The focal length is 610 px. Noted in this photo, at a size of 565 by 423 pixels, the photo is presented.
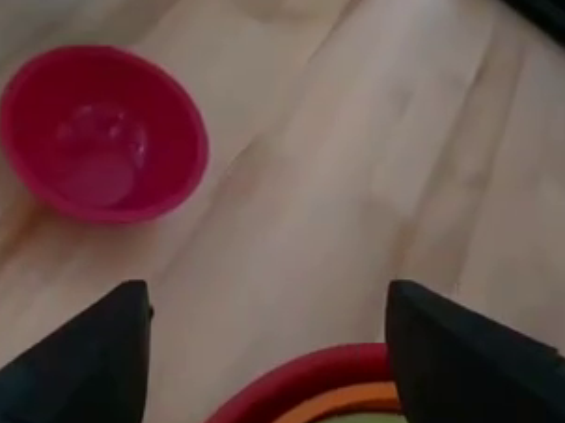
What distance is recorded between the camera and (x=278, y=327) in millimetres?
373

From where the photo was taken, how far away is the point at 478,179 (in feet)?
1.717

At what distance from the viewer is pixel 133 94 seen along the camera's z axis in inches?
14.21

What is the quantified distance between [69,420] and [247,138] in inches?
14.86

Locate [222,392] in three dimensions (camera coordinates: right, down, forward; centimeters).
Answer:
(-3.4, 10.1, 33.8)

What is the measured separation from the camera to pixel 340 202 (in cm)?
44.4

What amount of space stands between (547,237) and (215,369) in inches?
12.74

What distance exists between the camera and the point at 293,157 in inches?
17.48

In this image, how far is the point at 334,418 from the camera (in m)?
0.257

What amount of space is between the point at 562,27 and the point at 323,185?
0.404 m

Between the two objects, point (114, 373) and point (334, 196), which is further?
point (334, 196)

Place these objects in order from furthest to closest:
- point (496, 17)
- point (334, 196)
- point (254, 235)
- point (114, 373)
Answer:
point (496, 17) > point (334, 196) > point (254, 235) > point (114, 373)

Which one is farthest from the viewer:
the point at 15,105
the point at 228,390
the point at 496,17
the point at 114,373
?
the point at 496,17

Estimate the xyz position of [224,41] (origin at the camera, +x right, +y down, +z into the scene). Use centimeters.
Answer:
(-4.6, -13.2, 46.7)

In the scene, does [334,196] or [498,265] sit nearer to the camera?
[334,196]

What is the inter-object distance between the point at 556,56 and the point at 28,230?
584 mm

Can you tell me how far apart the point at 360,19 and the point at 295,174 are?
0.658ft

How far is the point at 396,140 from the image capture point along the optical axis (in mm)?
502

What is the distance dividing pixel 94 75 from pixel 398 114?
267 millimetres

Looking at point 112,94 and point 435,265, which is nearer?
point 112,94

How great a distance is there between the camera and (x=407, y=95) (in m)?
0.535

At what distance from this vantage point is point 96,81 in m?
0.352

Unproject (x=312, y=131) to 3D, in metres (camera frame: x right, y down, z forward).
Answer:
(0.021, -0.061, 0.465)
